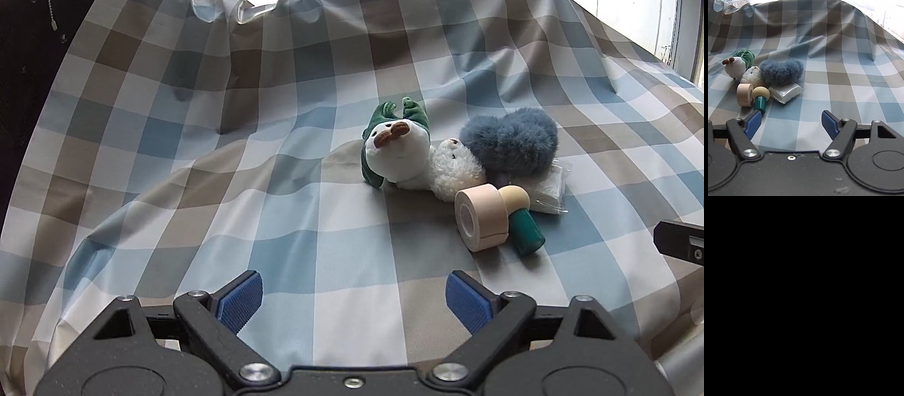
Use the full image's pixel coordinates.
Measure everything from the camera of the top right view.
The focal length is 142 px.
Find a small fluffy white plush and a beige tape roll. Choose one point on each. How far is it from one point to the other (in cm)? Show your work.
Small fluffy white plush: pixel (753, 74), depth ~ 31.8 cm
Beige tape roll: pixel (744, 94), depth ~ 26.1 cm
Offset across the image ~ 4.0 cm
Depth offset = 31.8 - 26.1 = 5.7 cm
Total distance = sqrt(offset across the image**2 + depth offset**2) = sqrt(4.0**2 + 5.7**2) = 7.0 cm
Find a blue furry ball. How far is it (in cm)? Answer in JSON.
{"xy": [782, 71], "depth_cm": 29.2}
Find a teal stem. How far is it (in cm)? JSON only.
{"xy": [760, 99], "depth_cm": 27.3}
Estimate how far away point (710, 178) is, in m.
0.039
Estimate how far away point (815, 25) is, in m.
0.510
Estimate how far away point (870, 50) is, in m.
0.468
